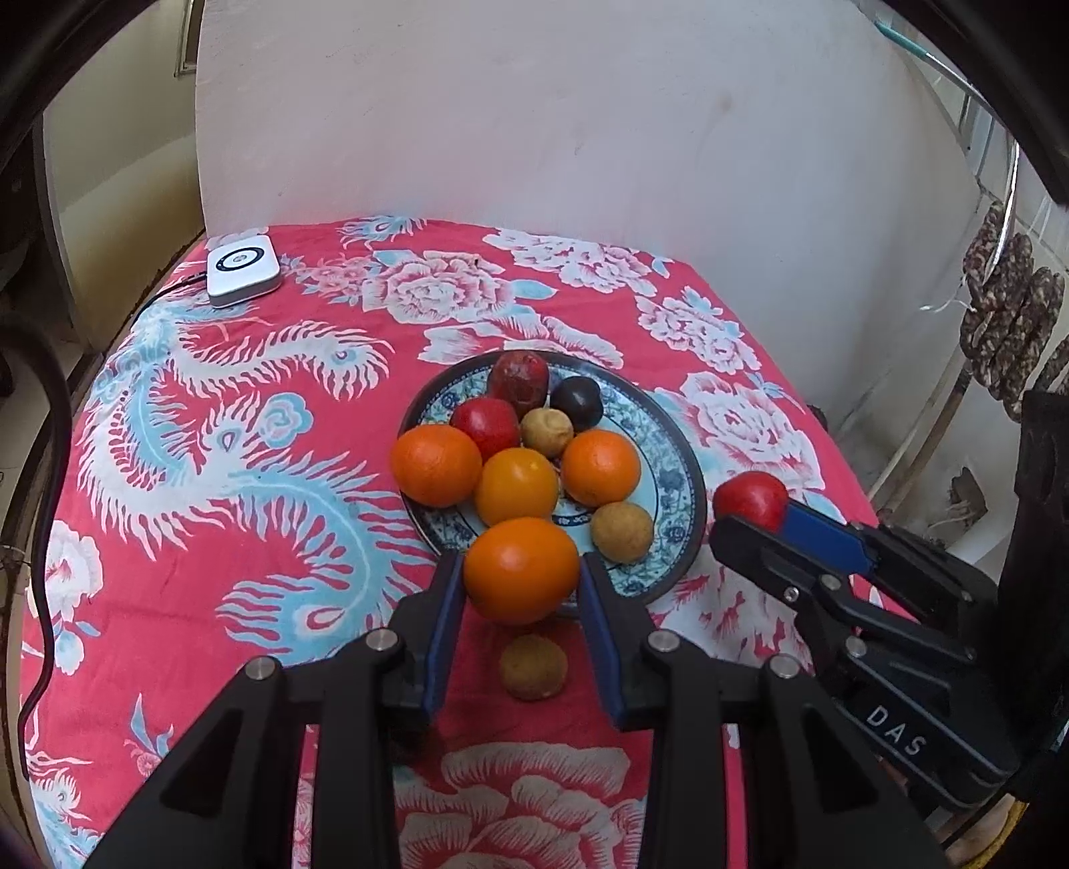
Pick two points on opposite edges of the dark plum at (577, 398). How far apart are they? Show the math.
Actual size ≈ 2.8 cm
Edge pixels: (560, 381), (599, 421)
Apparent size = √((599 − 560)² + (421 − 381)²) = 56 px
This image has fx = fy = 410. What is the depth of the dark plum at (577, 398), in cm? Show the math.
Depth = focal length × actual size / apparent size = 410 × 2.8 / 56 = 20.5 cm
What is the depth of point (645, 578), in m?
0.160
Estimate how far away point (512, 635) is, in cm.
14.4
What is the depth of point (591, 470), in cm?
16.3
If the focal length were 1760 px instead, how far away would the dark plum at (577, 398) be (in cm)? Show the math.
Depth = focal length × actual size / apparent size = 1760 × 2.8 / 56 = 88.0 cm
